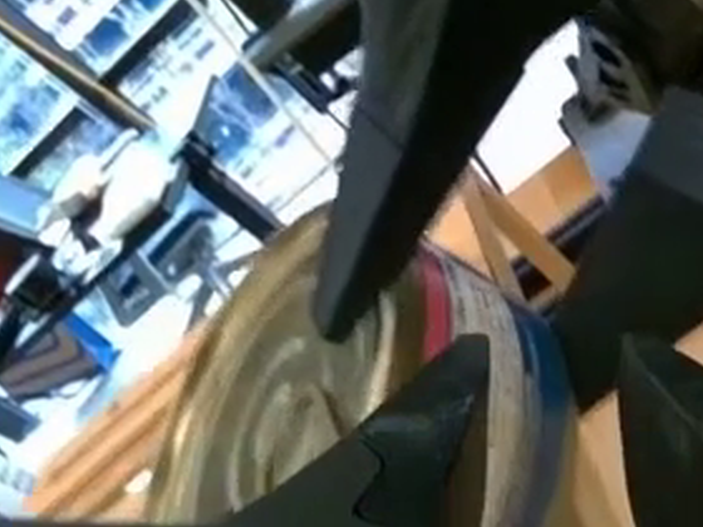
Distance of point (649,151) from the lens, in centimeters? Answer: 14.3 cm.
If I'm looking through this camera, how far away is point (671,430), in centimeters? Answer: About 8.0 cm.
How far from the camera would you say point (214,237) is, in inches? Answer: It's 115.2 in away.
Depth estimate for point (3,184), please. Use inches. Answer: Somewhere near 108.4 in.
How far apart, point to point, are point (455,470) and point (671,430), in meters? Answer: I get 0.025 m.
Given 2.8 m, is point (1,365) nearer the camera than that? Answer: yes
